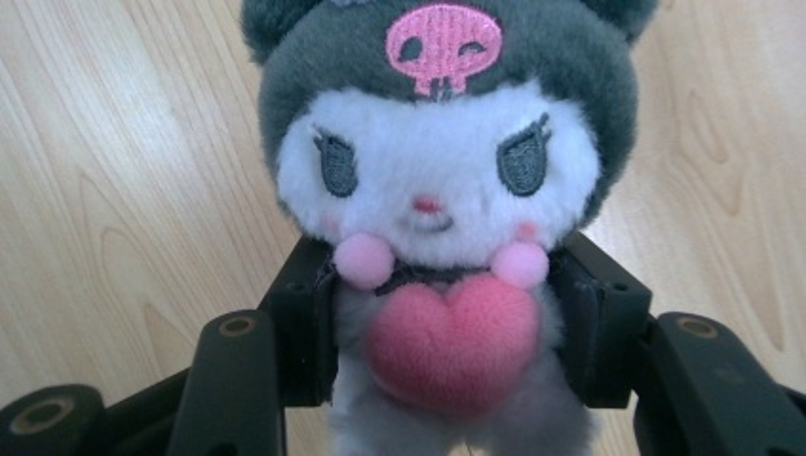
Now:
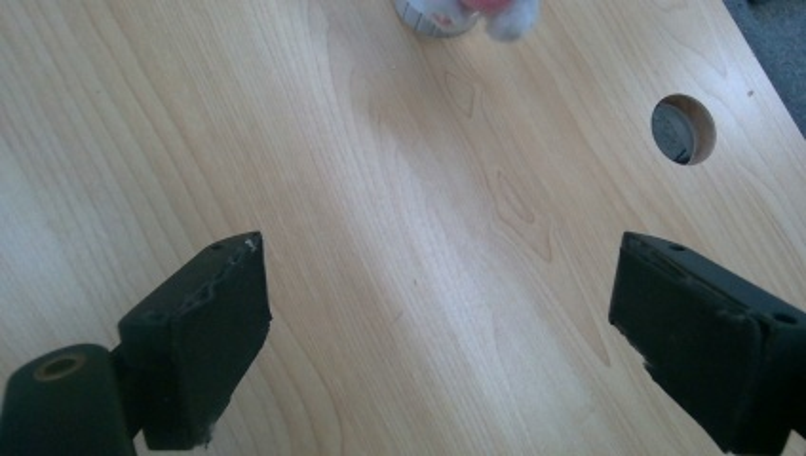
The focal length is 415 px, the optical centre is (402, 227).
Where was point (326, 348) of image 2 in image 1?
hidden
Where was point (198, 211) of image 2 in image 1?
hidden
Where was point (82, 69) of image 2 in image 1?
out of view
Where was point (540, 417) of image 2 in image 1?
hidden
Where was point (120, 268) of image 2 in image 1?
[240, 165]
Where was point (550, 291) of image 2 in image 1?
[725, 252]
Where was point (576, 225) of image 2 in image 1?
[787, 172]
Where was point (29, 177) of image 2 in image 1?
[153, 57]
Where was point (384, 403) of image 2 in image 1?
hidden
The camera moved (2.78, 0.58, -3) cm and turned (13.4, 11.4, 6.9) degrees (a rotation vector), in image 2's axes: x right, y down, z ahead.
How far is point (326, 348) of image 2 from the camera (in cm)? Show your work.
In image 1: hidden, so can't triangulate
Estimated depth ~ 22.0 cm
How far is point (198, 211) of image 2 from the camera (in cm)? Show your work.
In image 1: hidden, so can't triangulate
Estimated depth ~ 21.8 cm
